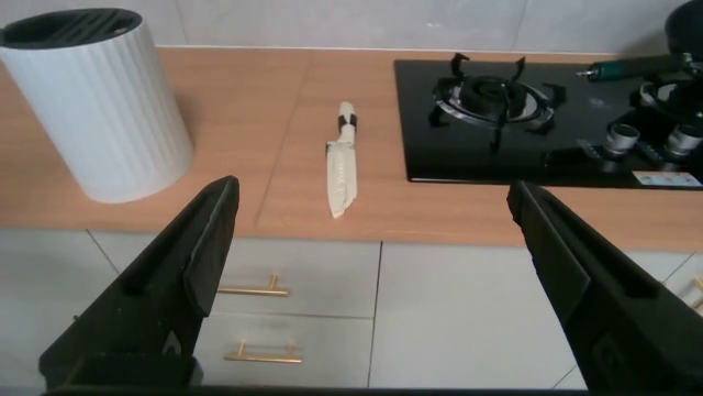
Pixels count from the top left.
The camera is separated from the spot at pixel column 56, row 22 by 15.5 inches.
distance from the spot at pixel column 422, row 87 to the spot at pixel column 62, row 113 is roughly 22.5 inches
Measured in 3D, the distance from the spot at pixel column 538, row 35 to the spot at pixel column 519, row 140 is 16.8 inches.
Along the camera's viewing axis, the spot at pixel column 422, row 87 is 27.8 inches out.
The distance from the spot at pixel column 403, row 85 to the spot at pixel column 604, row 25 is 20.7 inches.
